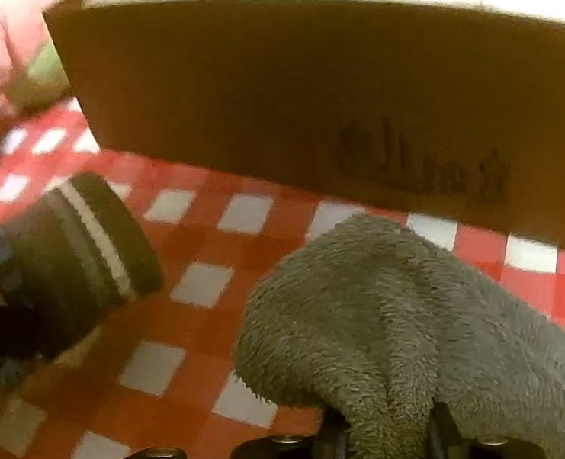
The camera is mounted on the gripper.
Guess how far pixel (100, 282) is from the lens. [cm] Answer in JSON.
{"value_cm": 23.0}
Which sits closer to the camera, pixel (199, 74) or pixel (26, 353), in this frame? Answer in JSON.
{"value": "pixel (26, 353)"}
Would you say pixel (402, 386) lies more than 7cm from where the camera is? Answer in JSON.
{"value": true}
What distance is there between pixel (100, 282) and pixel (199, 74) (cm)? Answer in JSON.
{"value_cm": 13.4}
Work out how far pixel (312, 35) is from pixel (26, 353). [cm] Answer in JSON.
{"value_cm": 18.4}
Guess how far pixel (120, 67) is from the lens. [cm] Answer in JSON.
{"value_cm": 33.8}
